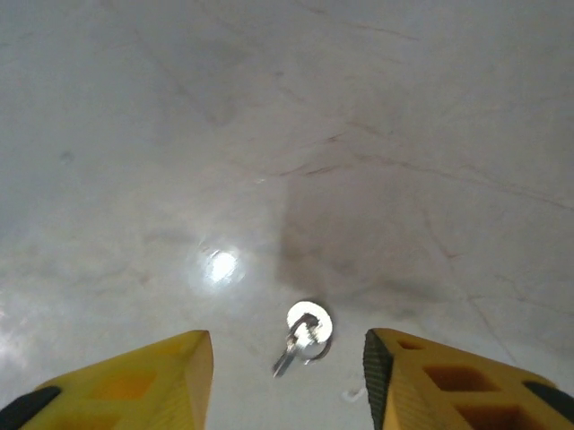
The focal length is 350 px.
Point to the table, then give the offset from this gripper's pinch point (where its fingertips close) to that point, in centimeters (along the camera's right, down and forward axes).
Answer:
[269,134], offset (-0.6, -6.1, 1.8)

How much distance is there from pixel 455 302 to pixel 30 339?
0.589 ft

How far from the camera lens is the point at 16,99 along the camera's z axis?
132 millimetres

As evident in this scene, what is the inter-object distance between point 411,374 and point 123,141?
0.115 m

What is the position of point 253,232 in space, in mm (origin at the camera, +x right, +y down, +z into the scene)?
(-10, 6, 120)

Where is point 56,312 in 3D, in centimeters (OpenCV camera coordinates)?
(-9.8, 4.2, 15.2)

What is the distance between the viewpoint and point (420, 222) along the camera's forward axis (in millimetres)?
106

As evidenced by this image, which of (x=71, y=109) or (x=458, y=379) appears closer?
(x=458, y=379)

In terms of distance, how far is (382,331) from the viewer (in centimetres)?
8.6

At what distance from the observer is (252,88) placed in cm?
10.9

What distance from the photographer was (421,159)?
10.1 centimetres

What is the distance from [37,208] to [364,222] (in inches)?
5.09

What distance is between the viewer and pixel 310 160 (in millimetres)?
110

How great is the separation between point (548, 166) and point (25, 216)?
18.5 cm

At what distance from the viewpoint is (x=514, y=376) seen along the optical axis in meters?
0.065

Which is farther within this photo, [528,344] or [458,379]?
[528,344]

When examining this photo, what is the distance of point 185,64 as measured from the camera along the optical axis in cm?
11.2

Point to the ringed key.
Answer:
(305, 333)

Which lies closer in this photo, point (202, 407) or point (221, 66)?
point (202, 407)
